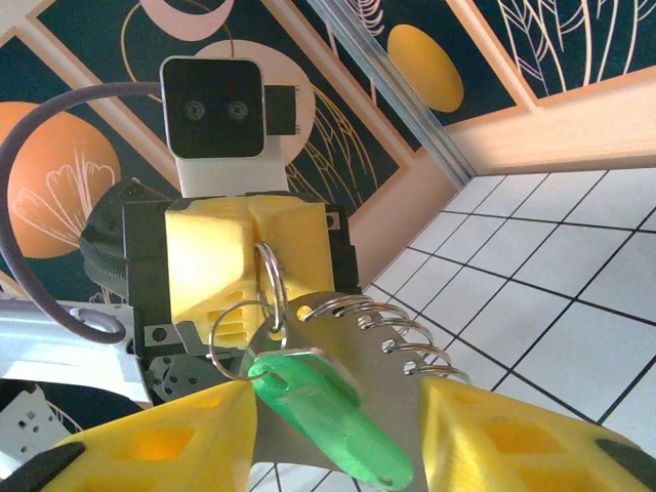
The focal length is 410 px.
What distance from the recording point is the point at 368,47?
0.766m

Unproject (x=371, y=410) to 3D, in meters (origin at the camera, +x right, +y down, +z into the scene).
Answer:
(0.010, 0.038, 0.095)

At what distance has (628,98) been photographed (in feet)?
1.505

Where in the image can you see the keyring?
(408, 321)

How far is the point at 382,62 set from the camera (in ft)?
2.544

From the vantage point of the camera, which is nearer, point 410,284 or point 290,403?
point 290,403

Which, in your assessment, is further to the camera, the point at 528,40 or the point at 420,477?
the point at 528,40

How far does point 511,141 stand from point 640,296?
15.22 inches

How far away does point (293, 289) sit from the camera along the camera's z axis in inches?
4.27

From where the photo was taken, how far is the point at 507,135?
67.4 cm

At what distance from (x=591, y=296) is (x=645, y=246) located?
7.2 cm

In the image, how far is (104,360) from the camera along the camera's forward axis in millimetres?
290

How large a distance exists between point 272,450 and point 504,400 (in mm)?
60

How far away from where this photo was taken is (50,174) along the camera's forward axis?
27.14 inches

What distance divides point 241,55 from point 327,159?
24.6 cm

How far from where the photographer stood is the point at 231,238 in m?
0.106

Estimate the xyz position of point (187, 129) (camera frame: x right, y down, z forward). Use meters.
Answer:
(-0.060, -0.051, 0.171)

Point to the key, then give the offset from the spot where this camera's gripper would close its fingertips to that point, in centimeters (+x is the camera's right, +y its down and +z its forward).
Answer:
[330,418], offset (-0.1, 0.4, 0.0)
